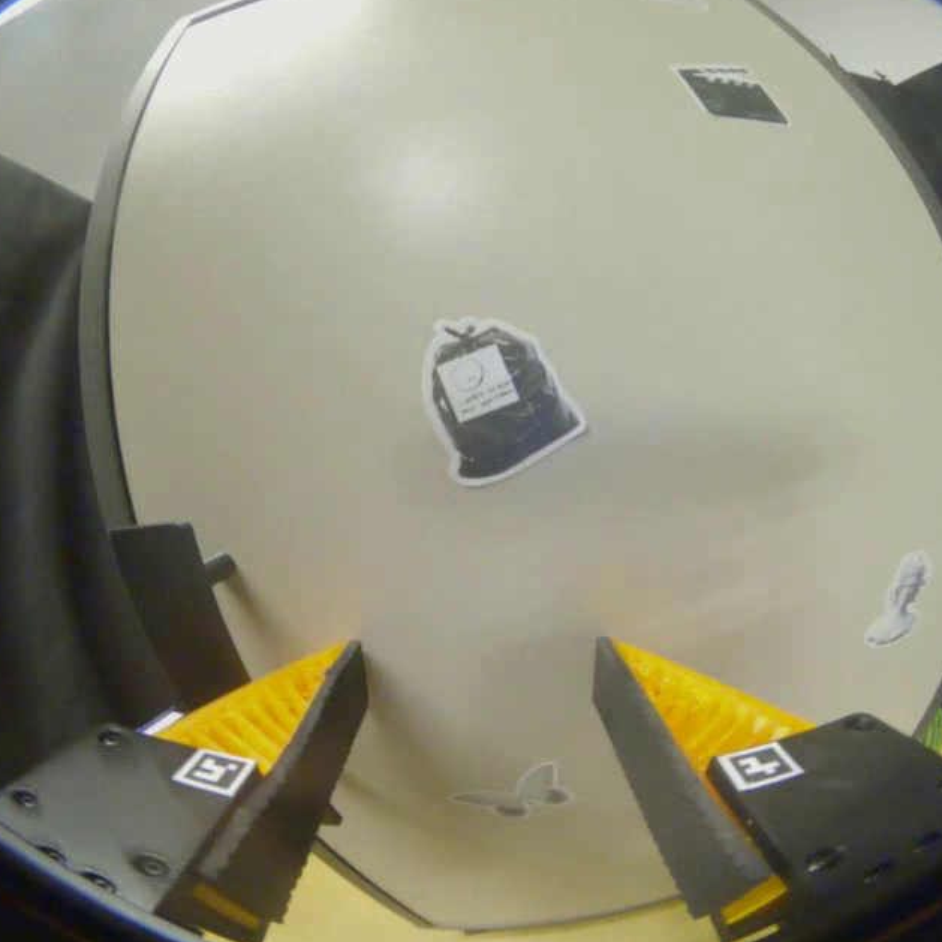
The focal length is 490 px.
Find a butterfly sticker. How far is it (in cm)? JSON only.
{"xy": [518, 803], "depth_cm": 13.8}
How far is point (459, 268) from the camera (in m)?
0.128
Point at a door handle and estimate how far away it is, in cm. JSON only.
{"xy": [177, 610], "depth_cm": 9.8}
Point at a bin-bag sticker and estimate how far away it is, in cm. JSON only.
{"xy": [499, 399], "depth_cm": 12.9}
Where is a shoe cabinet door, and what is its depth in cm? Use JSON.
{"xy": [556, 268], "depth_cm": 12.7}
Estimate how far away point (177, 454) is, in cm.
13.5
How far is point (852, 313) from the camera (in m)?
0.124
